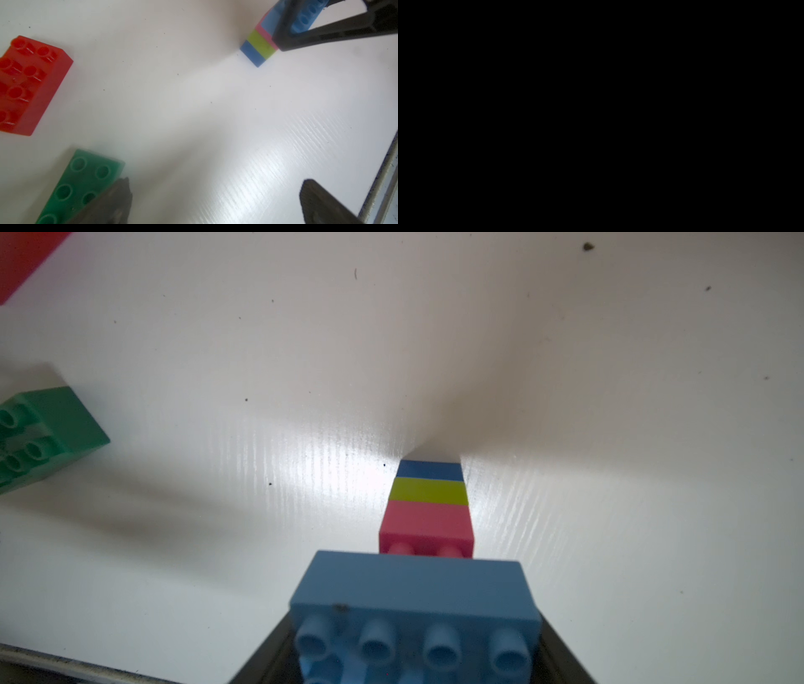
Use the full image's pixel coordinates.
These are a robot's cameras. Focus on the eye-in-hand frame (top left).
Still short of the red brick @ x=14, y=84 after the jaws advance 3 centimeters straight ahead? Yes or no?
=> yes
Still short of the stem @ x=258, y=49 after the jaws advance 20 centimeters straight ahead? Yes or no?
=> no
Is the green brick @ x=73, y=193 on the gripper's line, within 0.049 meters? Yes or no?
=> no
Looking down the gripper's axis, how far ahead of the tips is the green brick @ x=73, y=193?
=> 1 centimeter along the approach axis.
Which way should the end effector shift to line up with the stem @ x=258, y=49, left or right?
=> From what I can see, right.
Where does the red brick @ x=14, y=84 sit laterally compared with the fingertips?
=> That's 14 centimeters left.
